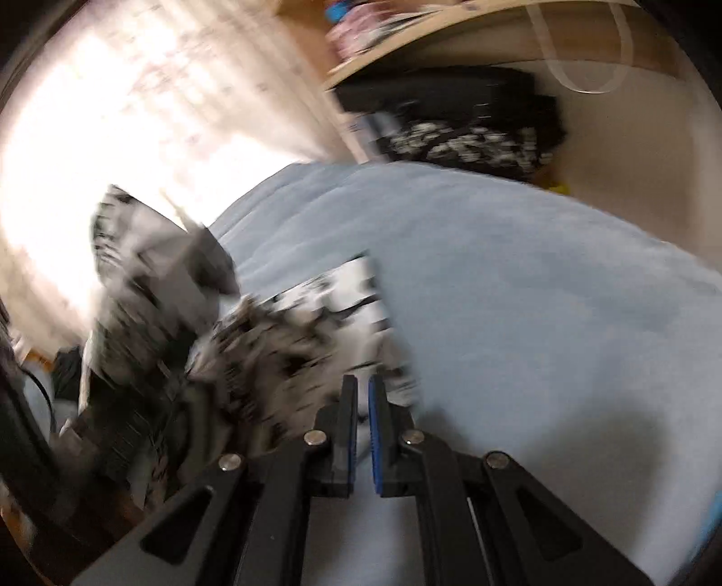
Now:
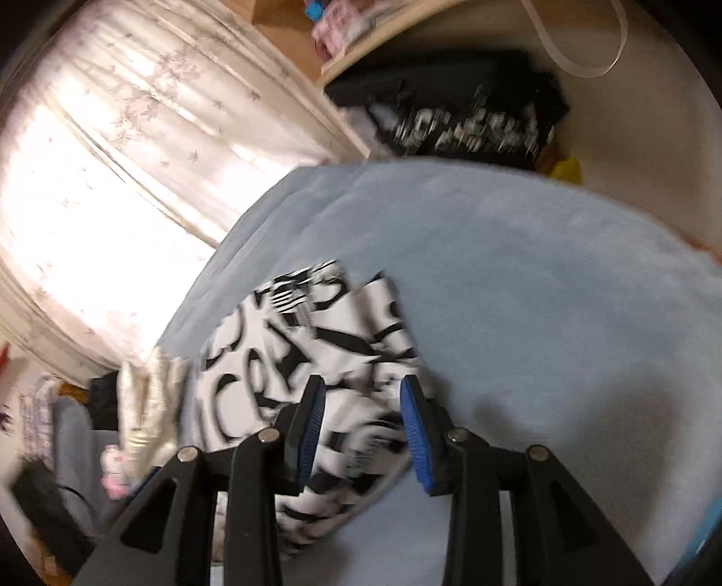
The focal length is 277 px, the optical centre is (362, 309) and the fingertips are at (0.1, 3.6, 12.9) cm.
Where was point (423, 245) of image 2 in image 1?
[411, 229]
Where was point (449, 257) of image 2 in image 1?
[436, 240]
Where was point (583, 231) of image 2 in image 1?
[571, 226]
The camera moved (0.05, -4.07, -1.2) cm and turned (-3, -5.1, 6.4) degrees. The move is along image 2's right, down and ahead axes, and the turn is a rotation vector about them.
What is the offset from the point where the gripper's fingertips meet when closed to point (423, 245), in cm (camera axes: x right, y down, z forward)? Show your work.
Same point in image 1: (411, 229)
Lens distortion: small
Corrected for the turn = (411, 229) rotated by (3, 5.1, -6.4) degrees = (427, 205)
Shift in y = 205 - 245 = -40 px
Pixels from centre = 205 - 309 = -104 px
Depth = (focal length × move down - pixels from centre × move ahead) / shift = (277 × (-4.07) - (-104) × (-1.2)) / (-40) = (-1127.39 - 124.8) / (-40) = -1252.19 / (-40) = 31.3 cm
Right of the camera ≈ 7.2 cm
Down from the camera ≈ -7.6 cm
From the fingertips = (right, down, depth) - fingertips = (7.2, -7.6, 31.3) - (0.1, 3.6, 12.9) = (7.1, -11.2, 18.4) cm
Would closing now pinch that exact spot? no
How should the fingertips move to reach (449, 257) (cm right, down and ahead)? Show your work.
Same point in image 1: (436, 240)
Lens distortion: small
Corrected for the turn = (436, 240) rotated by (3, 5.1, -6.4) degrees = (455, 213)
Shift in y = 213 - 257 = -44 px
Pixels from centre = 213 - 309 = -96 px
Depth = (focal length × move down - pixels from centre × move ahead) / shift = (277 × (-4.07) - (-96) × (-1.2)) / (-44) = (-1127.39 - 115.2) / (-44) = -1242.59 / (-44) = 28.2 cm
Right of the camera ≈ 9.3 cm
Down from the camera ≈ -5.6 cm
From the fingertips = (right, down, depth) - fingertips = (9.3, -5.6, 28.2) - (0.1, 3.6, 12.9) = (9.2, -9.2, 15.3) cm
Would closing now pinch that exact spot? no
